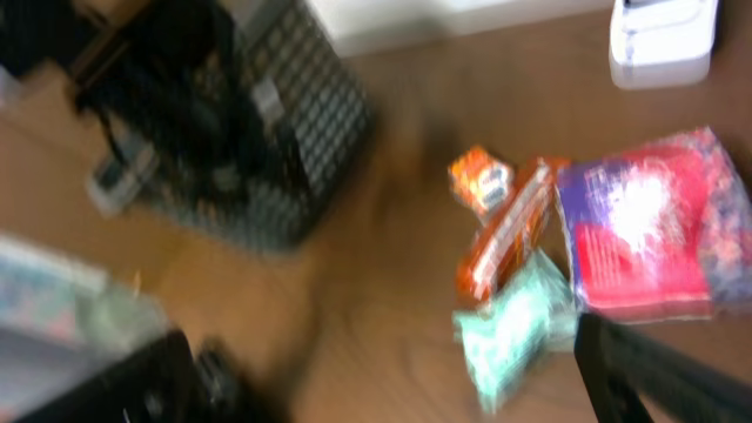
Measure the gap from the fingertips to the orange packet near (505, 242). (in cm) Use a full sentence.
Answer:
Right now, the orange packet near (505, 242) is 33.6 centimetres from the gripper tips.
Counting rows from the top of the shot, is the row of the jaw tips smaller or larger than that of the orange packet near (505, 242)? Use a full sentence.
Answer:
The row number is larger for the jaw tips.
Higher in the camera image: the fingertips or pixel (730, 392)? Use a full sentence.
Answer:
The fingertips are higher in the camera image.
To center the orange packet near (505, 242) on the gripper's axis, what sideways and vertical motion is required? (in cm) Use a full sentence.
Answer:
The in-plane displacement from the gripper axis to the orange packet near (505, 242) amounts to 13.8 centimetres right and 12.6 centimetres down.
